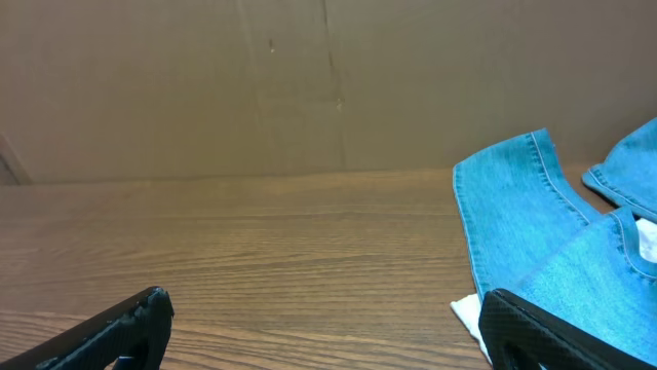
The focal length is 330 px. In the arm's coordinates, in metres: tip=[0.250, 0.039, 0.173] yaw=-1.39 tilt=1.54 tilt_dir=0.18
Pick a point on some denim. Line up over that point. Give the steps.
Denim: at (555, 251)
Spot straight below the gripper: below the image
Error right in the image ≈ 0.219 m
Error up in the image ≈ 0.207 m
Image right, in the arm's axes = (cos(yaw), sin(yaw)) = (cos(-1.39), sin(-1.39)) = (0.180, -0.984)
Image up, in the arm's axes = (-sin(yaw), cos(yaw)) = (0.984, 0.180)
Move = error right * image right + error up * image up = 0.219 * (0.180, -0.984) + 0.207 * (0.984, 0.180) = (0.243, -0.178) m
New position = tip + move = (0.250, 0.039) + (0.243, -0.178) = (0.493, -0.139) m
Distance to move = sqrt(0.243^2 + (-0.178)^2) = 0.301 m
Lined up already (within 0.02 m)? 0.301 >= 0.02, so no
